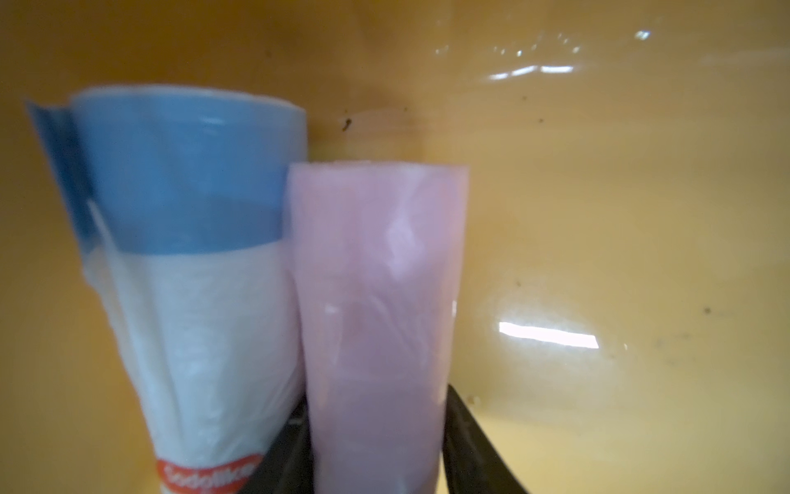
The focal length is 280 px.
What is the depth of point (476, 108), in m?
0.077
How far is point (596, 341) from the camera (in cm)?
9.1
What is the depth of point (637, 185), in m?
0.077
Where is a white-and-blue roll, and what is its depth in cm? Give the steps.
Location: (184, 256)
Edges: (158, 86), (275, 435)
Apparent size = sqrt((275 - 158)^2 + (435 - 86)^2) = 368 px
Physical size ≈ 7.6 cm
Depth = focal length * physical size / apparent size = 280 * 7.6 / 368 = 5.8 cm
